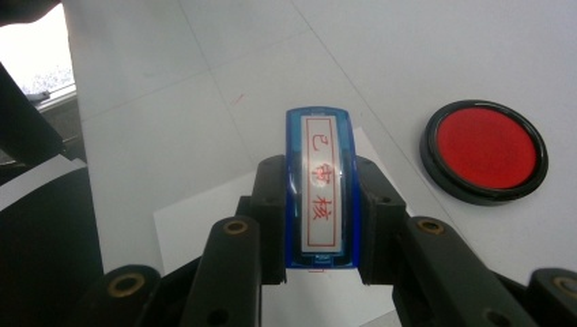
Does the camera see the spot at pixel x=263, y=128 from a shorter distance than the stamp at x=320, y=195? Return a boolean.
false

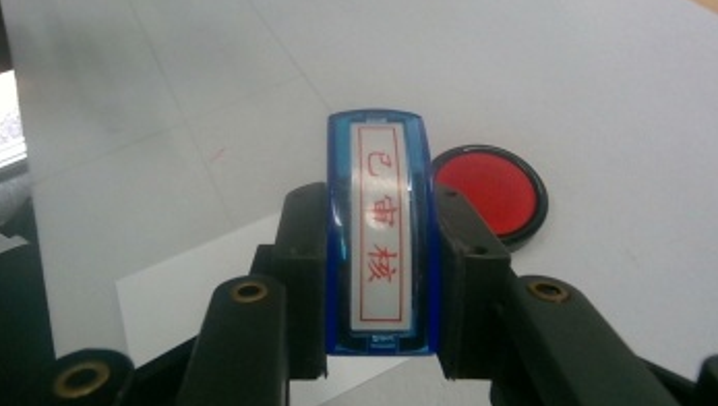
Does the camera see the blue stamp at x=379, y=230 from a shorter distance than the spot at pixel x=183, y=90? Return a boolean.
true

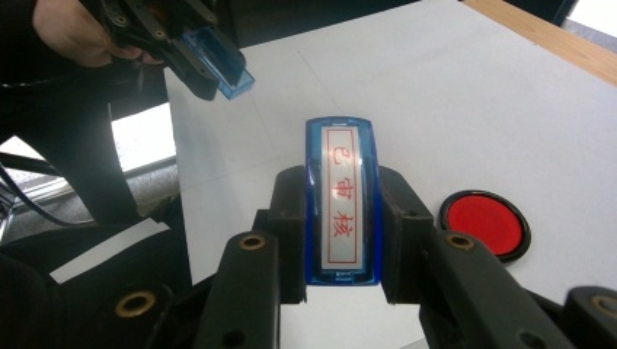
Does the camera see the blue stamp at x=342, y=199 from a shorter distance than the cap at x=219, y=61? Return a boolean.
true

